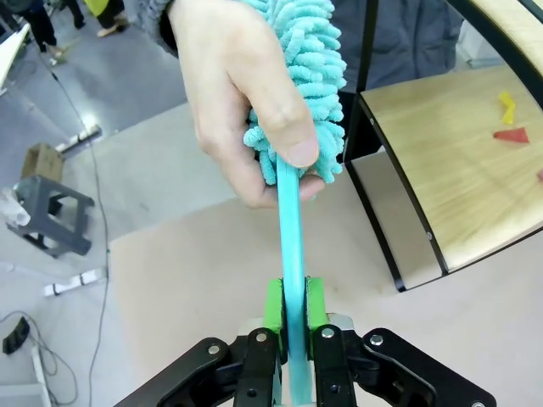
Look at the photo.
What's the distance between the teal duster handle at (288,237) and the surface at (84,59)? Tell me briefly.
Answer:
Best guess: 2.89m.
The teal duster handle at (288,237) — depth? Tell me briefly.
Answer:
That's 0.14m.
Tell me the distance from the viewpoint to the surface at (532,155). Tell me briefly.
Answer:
I'd estimate 0.25m.
